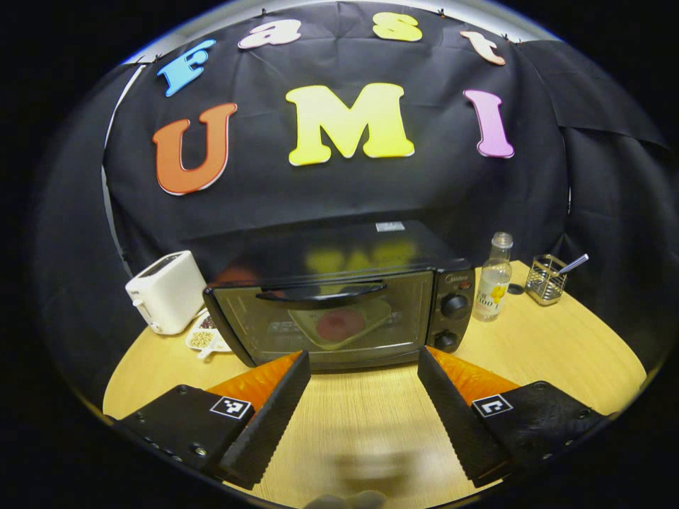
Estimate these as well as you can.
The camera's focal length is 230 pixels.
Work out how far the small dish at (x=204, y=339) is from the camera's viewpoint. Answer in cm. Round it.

The small dish at (x=204, y=339) lies at roughly 37 cm from the camera.

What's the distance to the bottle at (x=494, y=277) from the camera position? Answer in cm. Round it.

The bottle at (x=494, y=277) appears at a camera distance of 30 cm.

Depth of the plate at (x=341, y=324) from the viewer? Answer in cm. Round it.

The camera is separated from the plate at (x=341, y=324) by 25 cm.

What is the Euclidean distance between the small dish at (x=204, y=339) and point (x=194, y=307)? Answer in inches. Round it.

The distance of the small dish at (x=204, y=339) from point (x=194, y=307) is about 6 in.

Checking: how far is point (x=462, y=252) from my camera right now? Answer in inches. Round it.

From the viewpoint of this photo, point (x=462, y=252) is 24 in away.

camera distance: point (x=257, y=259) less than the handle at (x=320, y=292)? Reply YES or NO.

NO

